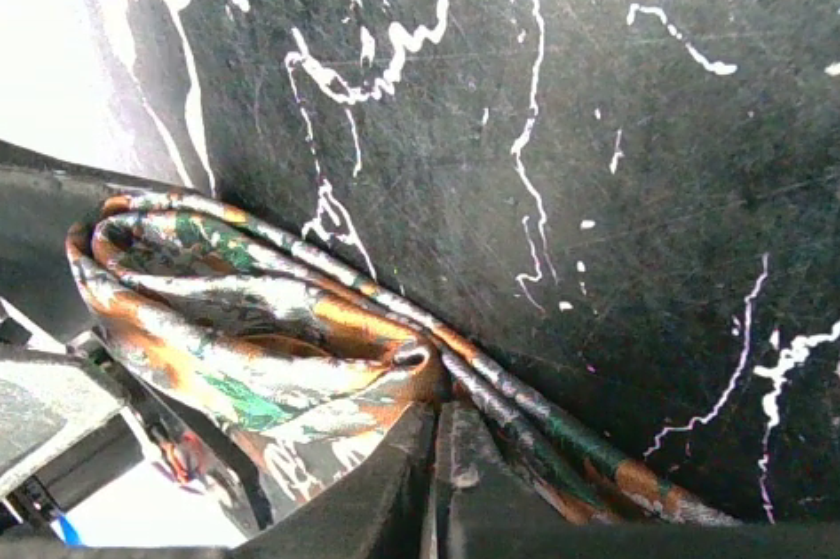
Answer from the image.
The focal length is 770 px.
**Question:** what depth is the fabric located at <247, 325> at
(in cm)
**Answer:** 15 cm

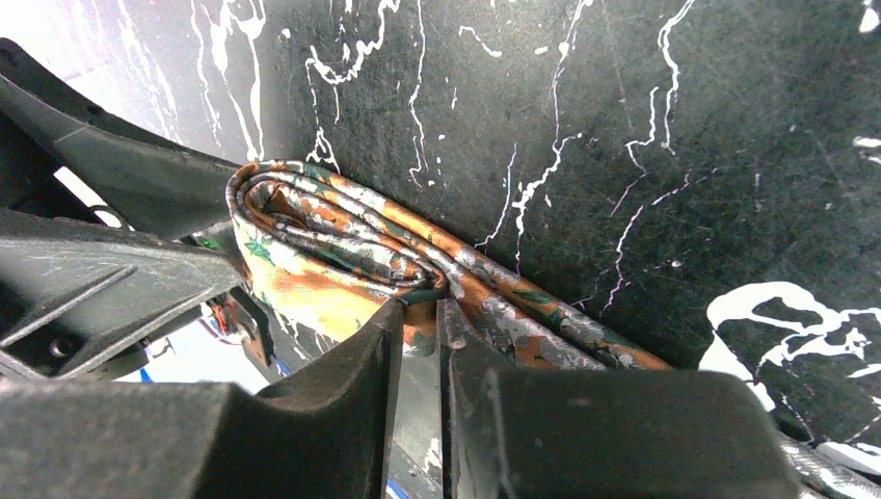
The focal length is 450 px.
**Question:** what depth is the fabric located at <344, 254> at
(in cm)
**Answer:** 16 cm

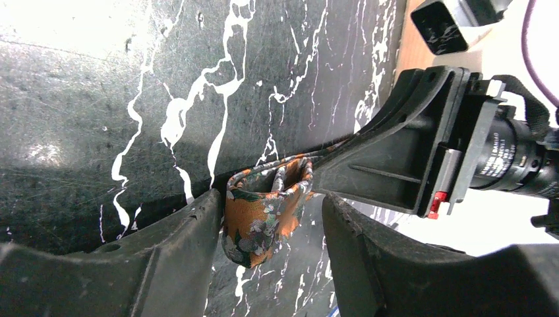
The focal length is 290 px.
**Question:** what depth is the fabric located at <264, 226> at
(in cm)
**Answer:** 13 cm

